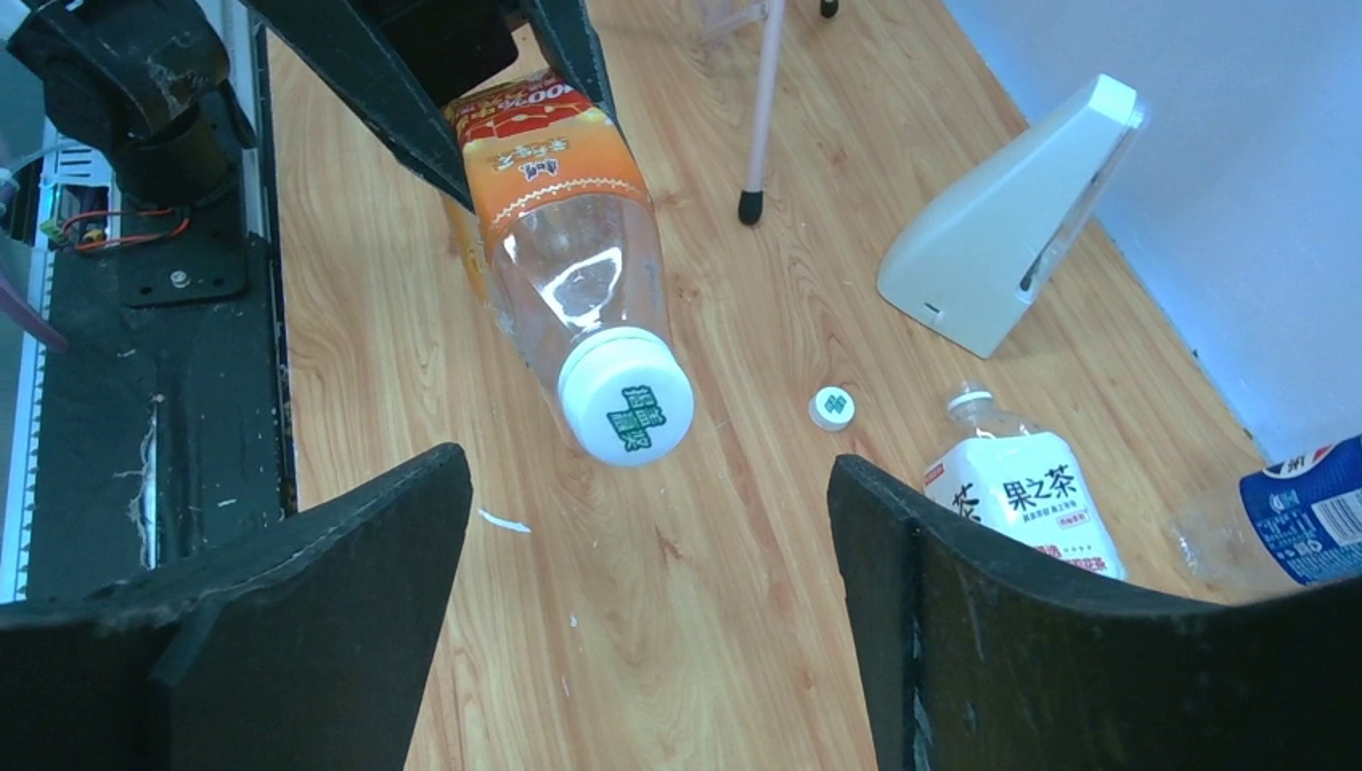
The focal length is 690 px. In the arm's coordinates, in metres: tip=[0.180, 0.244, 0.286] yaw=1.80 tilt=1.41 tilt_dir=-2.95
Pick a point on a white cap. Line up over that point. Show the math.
White cap: at (627, 397)
Where the gripper would land: (555, 660)
Gap right in the image ≈ -0.005 m, after correcting for the viewing angle (in raw pixels, the point is right of the landing spot)
Gap up in the image ≈ 0.017 m
Image right, in the arm's axes = (cos(yaw), sin(yaw)) = (cos(1.80), sin(1.80)) = (-0.227, 0.974)
Image up, in the arm's axes = (-sin(yaw), cos(yaw)) = (-0.974, -0.227)
Move = gap right × image right + gap up × image up = -0.005 × (-0.227, 0.974) + 0.017 × (-0.974, -0.227) = (-0.015, -0.009) m
Goal = tip + move = (0.180, 0.244) + (-0.015, -0.009) = (0.165, 0.235) m
Length of the move = √((-0.015)² + (-0.009)²) = 0.017 m
Lined up to begin with (within 0.02 m)? 0.017 < 0.02, so yes
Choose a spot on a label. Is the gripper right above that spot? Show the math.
Label: at (1009, 482)
Where the gripper would land: (555, 660)
Gap right in the image ≈ 0.256 m
Gap up in the image ≈ 0.096 m
Image right, in the arm's axes = (cos(yaw), sin(yaw)) = (cos(1.80), sin(1.80)) = (-0.227, 0.974)
Image up, in the arm's axes = (-sin(yaw), cos(yaw)) = (-0.974, -0.227)
Move = gap right × image right + gap up × image up = 0.256 × (-0.227, 0.974) + 0.096 × (-0.974, -0.227) = (-0.152, 0.228) m
Goal = tip + move = (0.180, 0.244) + (-0.152, 0.228) = (0.028, 0.472) m
Length of the move = √((-0.152)² + 0.228²) = 0.274 m
Lined up (within 0.02 m)? 0.274 ≥ 0.02, so no
